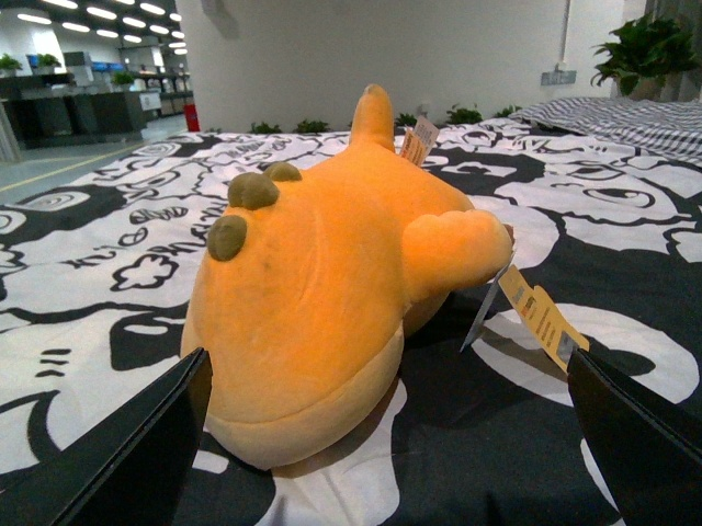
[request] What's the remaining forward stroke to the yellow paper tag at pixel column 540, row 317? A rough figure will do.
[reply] That'd be 13 cm.
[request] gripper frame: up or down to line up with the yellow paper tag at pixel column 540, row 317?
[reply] It's down in the gripper's frame.
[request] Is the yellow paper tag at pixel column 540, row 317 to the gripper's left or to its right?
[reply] Confirmed: right.
